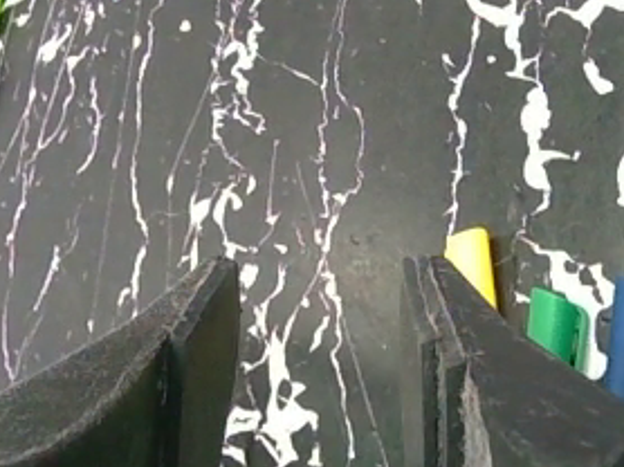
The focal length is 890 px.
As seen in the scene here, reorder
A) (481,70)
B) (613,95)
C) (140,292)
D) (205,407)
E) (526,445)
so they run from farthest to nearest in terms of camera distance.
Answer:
(140,292) > (481,70) > (613,95) > (205,407) > (526,445)

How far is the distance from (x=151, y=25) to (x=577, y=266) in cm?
19.9

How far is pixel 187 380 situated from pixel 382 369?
0.162m

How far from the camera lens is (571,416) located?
0.077 meters

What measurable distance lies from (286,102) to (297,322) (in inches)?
2.92

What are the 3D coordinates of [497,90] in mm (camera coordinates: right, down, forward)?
(53, -41, 250)

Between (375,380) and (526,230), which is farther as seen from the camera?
(375,380)

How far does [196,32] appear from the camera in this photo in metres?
0.330

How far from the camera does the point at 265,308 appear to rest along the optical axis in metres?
0.290

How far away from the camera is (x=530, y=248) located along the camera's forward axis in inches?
9.32

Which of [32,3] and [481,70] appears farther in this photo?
[32,3]

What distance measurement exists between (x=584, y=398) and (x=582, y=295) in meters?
0.150

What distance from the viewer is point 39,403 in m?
0.085

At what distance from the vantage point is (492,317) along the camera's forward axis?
0.110m

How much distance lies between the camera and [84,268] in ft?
1.141

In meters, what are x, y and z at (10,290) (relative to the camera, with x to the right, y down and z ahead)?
(-0.124, 0.023, 0.374)

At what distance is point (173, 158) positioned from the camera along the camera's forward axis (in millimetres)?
327

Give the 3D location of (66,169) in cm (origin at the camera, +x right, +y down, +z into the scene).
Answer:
(-10.0, -2.6, 36.5)

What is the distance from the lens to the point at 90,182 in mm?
353

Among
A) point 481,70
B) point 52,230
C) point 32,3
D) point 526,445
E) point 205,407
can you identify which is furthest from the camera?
point 32,3

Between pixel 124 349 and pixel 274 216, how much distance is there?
19.4cm
